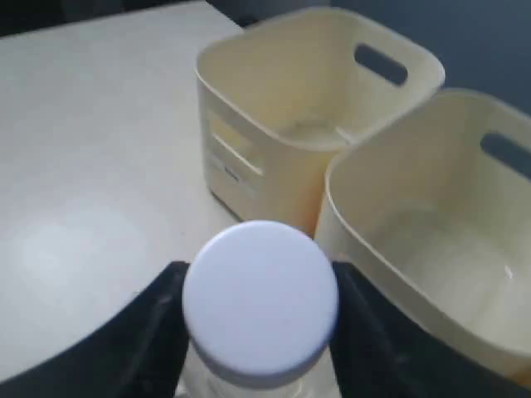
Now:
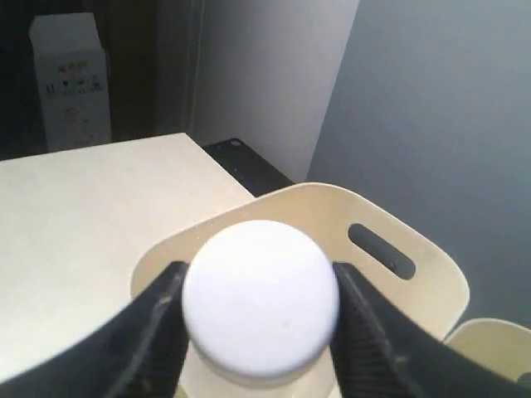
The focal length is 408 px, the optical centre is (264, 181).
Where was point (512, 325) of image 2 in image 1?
[475, 96]
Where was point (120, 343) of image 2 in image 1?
on the gripper
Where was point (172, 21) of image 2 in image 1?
out of view
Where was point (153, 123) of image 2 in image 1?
hidden
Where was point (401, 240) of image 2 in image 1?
[398, 51]
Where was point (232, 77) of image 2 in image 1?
out of view
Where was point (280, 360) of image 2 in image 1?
on the gripper
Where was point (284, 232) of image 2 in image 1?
moved
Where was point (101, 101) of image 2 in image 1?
out of view
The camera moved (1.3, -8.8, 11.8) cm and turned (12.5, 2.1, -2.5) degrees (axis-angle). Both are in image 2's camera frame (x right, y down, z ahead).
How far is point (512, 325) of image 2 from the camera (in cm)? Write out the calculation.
Match in image 1: (475, 96)
Lens distortion: small
Without the rotation = (475, 96) rotated by (-12.5, -2.1, 2.5) degrees = (454, 195)
Parallax in y = 195 - 325 = -130 px
Pixels from centre = 195 - 181 = 14 px
Depth = (focal length * move down - pixels from centre * move ahead) / parallax = (408 * (-8.8) - 14 * 11.8) / (-130) = (-3590.4 - 165.2) / (-130) = -3755.6 / (-130) = 28.9 cm
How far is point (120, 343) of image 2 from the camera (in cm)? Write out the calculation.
Match in image 1: it moves with the camera, so can't triangulate
Depth by eye ≈ 7.6 cm
